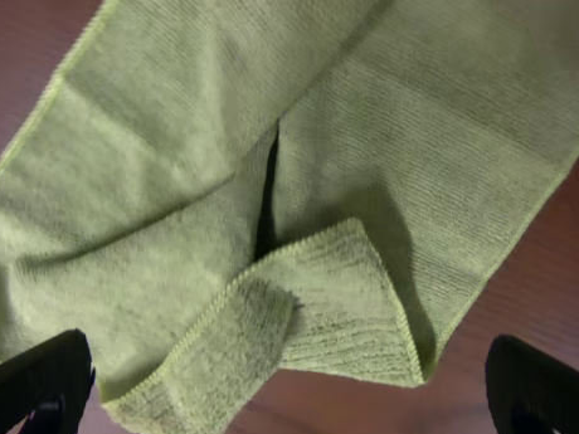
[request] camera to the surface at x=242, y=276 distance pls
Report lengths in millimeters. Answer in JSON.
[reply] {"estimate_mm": 201}
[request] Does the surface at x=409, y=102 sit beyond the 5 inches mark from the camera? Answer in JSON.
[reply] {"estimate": true}
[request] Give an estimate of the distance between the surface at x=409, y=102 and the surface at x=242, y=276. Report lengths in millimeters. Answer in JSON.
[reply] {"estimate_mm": 112}
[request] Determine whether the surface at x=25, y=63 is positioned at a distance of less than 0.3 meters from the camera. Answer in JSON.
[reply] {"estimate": true}
